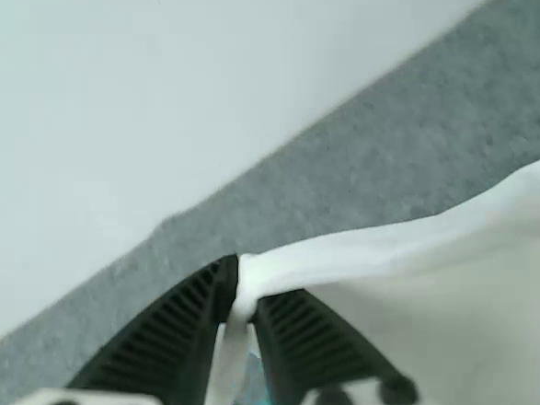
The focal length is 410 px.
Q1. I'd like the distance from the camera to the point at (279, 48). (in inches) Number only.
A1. 16.0

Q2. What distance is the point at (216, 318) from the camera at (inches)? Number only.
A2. 4.4

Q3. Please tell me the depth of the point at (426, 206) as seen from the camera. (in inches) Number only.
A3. 13.5

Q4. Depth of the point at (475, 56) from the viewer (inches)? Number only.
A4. 16.3

